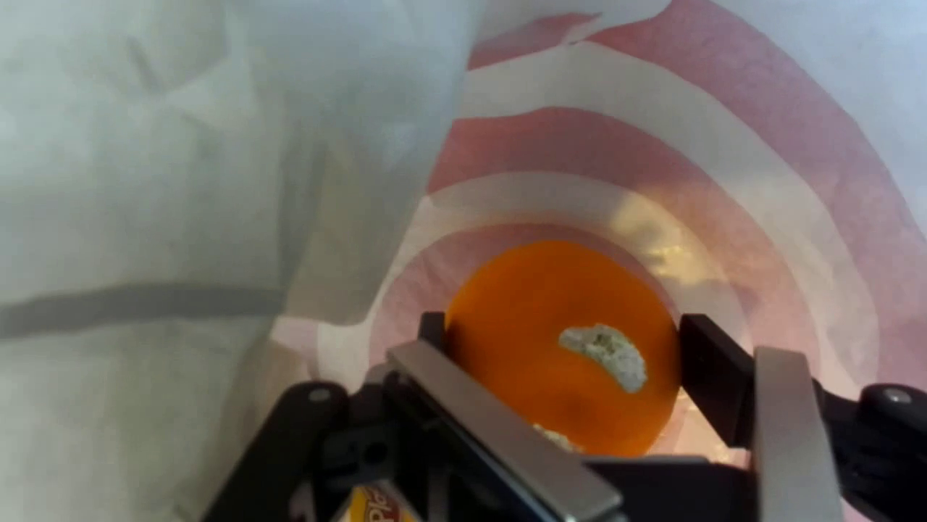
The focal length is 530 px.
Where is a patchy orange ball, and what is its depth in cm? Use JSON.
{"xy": [547, 315], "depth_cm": 14.6}
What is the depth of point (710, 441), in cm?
20.0
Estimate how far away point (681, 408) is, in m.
0.197
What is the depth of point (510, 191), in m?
0.188
